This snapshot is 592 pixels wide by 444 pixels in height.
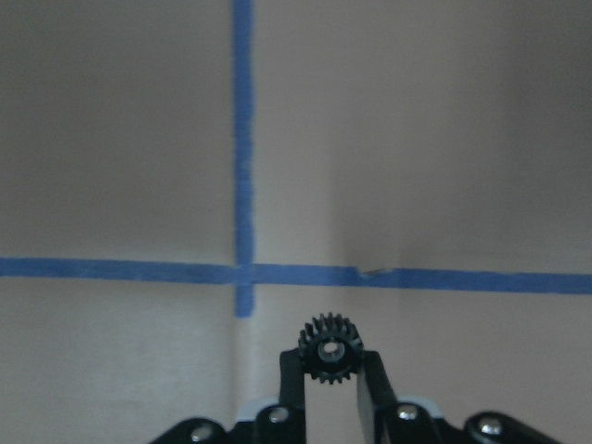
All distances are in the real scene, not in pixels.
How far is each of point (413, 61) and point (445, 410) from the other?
167mm

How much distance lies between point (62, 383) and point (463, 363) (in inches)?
7.84

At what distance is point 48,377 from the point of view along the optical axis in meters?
0.22

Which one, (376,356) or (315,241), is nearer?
(376,356)

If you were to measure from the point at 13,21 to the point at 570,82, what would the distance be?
0.26 meters

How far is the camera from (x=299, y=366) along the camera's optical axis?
145 millimetres

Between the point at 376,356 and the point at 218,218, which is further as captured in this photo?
the point at 218,218

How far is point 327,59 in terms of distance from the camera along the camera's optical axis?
19.7 centimetres

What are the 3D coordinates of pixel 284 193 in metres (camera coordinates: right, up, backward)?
(-0.005, 0.014, -0.204)

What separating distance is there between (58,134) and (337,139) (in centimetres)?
13.2

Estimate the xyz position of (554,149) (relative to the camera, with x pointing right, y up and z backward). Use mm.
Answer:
(118, 33, -197)

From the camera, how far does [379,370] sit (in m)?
0.14

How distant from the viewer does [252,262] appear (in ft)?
0.68

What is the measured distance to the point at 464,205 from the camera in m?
0.20

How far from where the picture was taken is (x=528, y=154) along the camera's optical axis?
0.649 ft

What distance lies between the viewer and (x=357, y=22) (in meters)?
0.20

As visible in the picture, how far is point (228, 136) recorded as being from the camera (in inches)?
7.96

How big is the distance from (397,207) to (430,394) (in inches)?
3.68

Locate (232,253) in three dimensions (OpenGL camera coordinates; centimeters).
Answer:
(-3.1, -1.5, -20.8)

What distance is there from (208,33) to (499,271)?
174 mm
